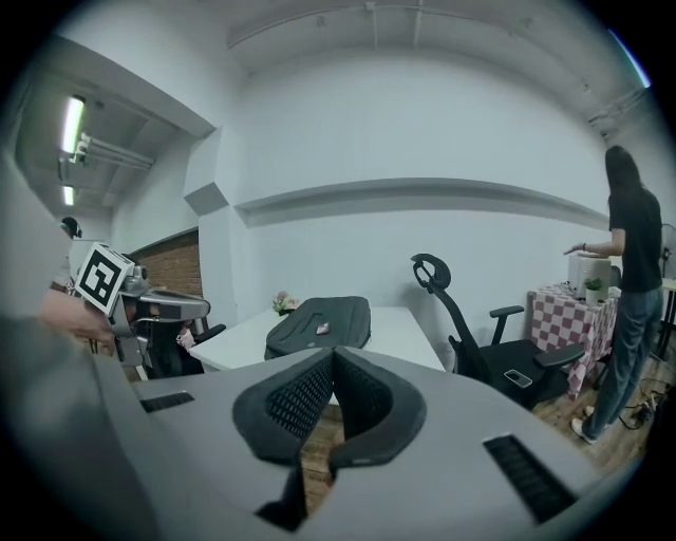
[INFO] the bag located at (x=319, y=324) depth: 58 cm
[INFO] the spot at pixel (x=277, y=187) observed depth: 94 cm
[INFO] the spot at pixel (x=271, y=160) distance from the bag located at (x=319, y=324): 109 cm
[INFO] estimated depth of the spot at pixel (x=271, y=160): 93 cm
[INFO] camera-to-spot at pixel (x=295, y=376) distance: 6 cm
